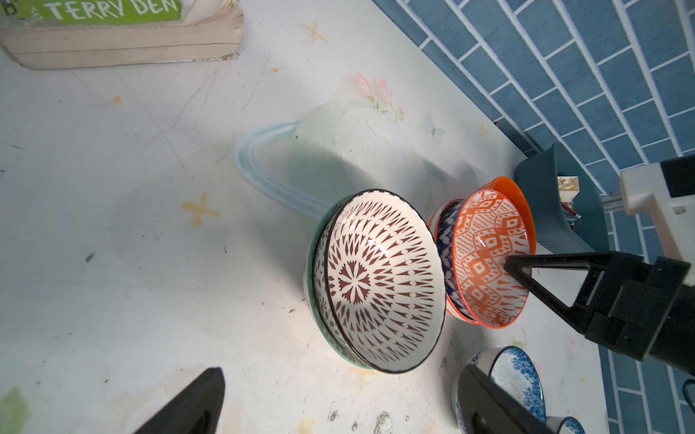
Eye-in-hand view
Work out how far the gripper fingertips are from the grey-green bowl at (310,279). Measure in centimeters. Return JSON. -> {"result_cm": 6.0}
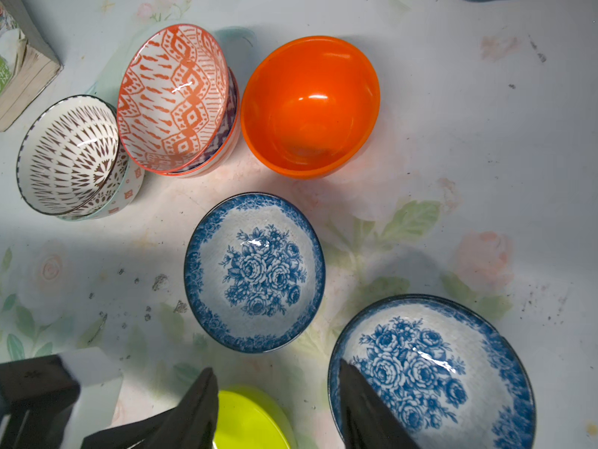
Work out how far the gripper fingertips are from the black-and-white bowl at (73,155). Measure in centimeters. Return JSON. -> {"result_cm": 31.9}
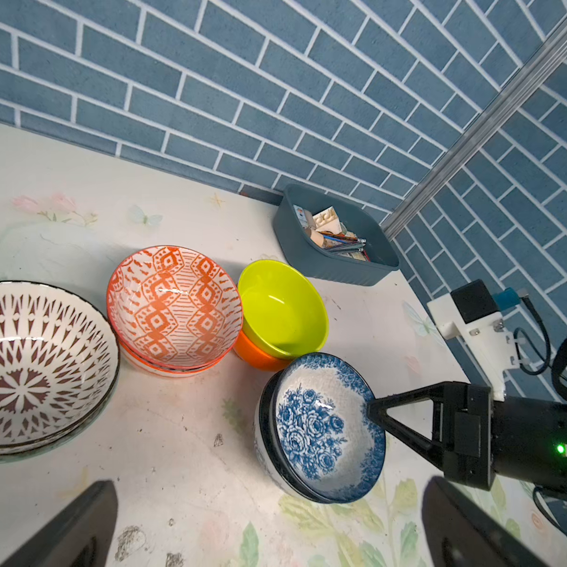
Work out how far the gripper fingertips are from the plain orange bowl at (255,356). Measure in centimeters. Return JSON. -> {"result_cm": 23.8}
